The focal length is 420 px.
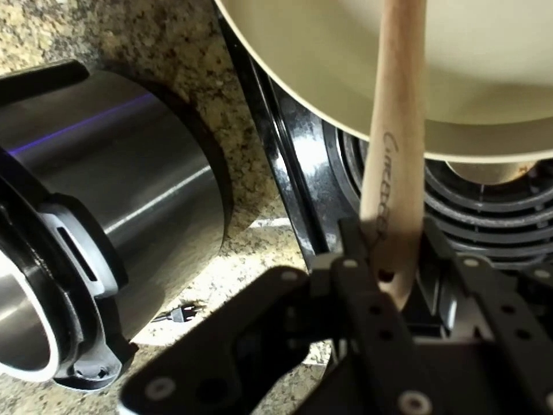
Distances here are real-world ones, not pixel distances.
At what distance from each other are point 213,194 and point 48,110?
0.144 meters

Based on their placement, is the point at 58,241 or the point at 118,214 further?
the point at 118,214

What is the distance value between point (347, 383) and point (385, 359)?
10mm

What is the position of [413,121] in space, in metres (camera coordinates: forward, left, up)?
(0.156, -0.052, 0.032)

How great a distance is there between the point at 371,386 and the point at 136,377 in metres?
0.047

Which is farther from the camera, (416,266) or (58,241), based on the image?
(58,241)

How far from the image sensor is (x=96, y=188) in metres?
0.314

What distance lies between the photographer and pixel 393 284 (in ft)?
0.511

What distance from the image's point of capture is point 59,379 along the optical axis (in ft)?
1.341

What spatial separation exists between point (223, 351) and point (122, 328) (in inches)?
10.77

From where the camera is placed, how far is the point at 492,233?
271 mm

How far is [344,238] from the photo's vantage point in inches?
5.97

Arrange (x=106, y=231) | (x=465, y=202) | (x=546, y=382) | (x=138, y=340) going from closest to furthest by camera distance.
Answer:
(x=546, y=382), (x=465, y=202), (x=106, y=231), (x=138, y=340)

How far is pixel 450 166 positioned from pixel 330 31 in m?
0.112

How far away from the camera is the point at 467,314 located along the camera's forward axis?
0.355 feet

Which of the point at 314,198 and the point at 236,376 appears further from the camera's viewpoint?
the point at 314,198

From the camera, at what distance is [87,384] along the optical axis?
386 mm

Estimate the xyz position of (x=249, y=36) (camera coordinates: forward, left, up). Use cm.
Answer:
(23.2, 1.4, 9.3)

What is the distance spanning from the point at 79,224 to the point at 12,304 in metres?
0.201

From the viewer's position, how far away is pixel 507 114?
22.4 cm

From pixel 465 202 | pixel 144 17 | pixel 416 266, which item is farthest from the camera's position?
pixel 144 17

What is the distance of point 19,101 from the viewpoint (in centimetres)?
32.6

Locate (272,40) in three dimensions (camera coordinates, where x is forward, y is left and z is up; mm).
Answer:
(240, 2, 94)
